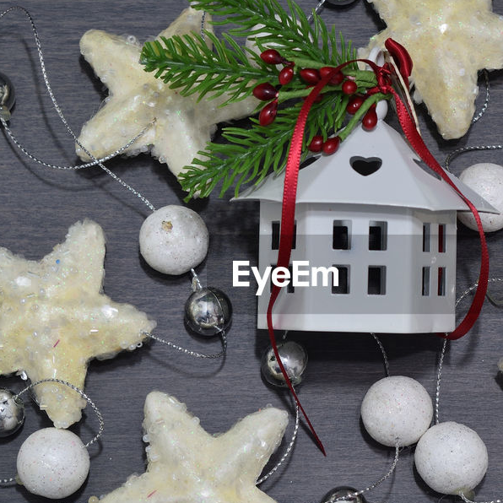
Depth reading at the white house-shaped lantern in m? 0.315 m
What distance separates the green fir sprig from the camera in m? 0.317 m
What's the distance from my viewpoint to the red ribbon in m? 0.322 m
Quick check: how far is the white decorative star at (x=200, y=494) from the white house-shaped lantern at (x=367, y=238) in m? 0.089 m
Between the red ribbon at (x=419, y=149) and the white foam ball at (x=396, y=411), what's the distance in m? 0.077 m
